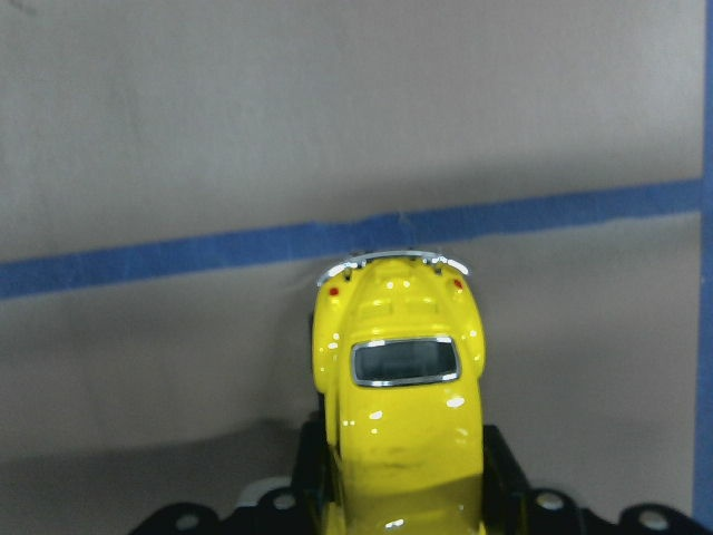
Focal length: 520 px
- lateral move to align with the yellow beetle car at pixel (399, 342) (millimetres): left 2
